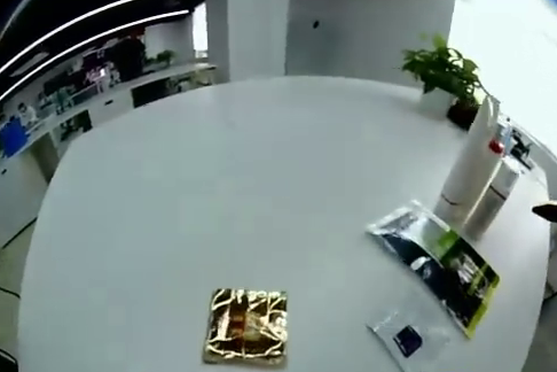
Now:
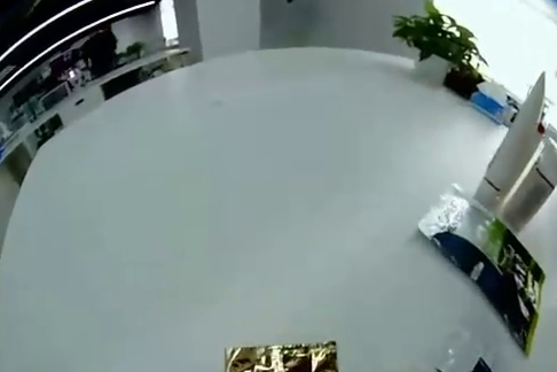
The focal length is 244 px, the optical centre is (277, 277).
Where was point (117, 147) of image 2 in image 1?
[151, 152]
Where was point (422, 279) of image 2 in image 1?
[363, 263]
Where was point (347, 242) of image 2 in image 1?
[309, 234]
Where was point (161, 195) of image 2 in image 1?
[185, 193]
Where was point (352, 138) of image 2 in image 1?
[335, 162]
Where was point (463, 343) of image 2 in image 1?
[396, 315]
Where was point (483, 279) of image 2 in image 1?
[423, 270]
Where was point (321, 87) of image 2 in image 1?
[324, 117]
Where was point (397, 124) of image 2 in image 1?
[381, 152]
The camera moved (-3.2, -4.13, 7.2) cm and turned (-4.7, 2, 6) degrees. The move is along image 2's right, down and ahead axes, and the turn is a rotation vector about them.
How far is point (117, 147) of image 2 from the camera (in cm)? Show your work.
Same point in image 1: (151, 152)
Lens distortion: too large to triangulate
Depth by eye ≈ 26.9 cm
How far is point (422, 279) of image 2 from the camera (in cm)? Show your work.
Same point in image 1: (363, 263)
Lens distortion: too large to triangulate
Depth by eye ≈ 15.4 cm
